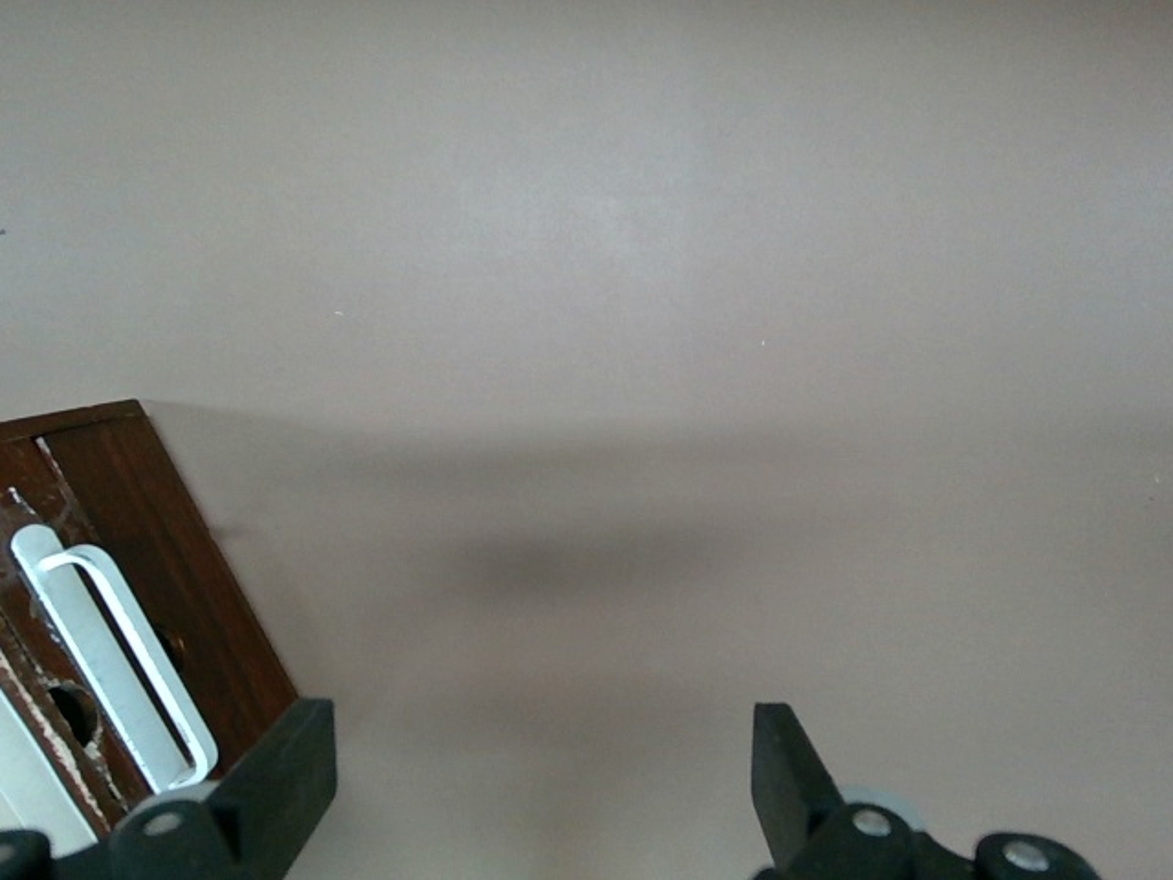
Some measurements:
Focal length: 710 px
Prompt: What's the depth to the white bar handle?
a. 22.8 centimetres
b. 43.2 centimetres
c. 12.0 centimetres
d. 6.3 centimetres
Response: b.

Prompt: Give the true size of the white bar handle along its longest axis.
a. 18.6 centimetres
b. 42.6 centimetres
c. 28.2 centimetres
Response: a.

